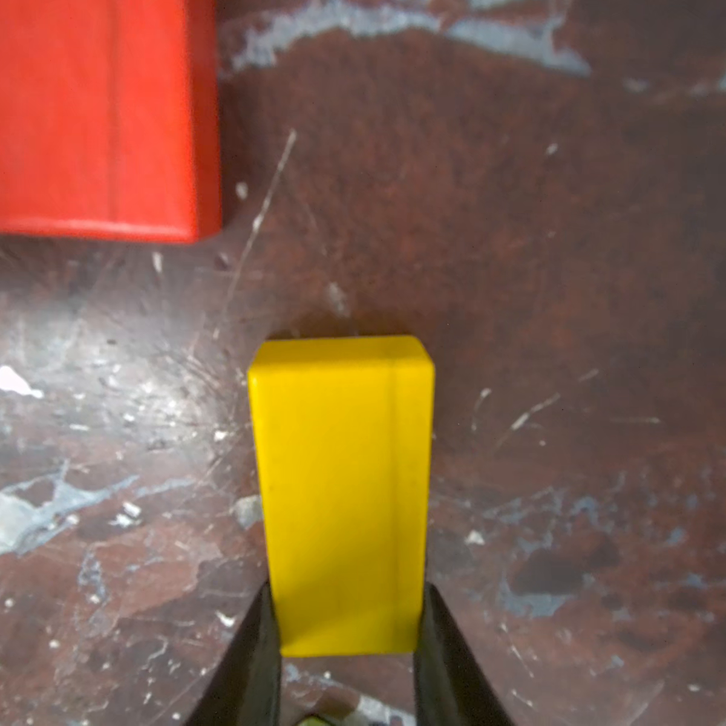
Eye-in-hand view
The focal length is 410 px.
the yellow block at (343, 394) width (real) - 1.1 inches.
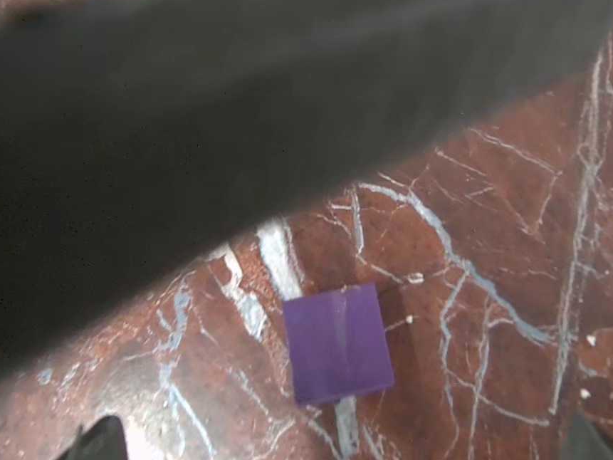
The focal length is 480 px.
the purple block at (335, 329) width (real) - 1.1 inches.
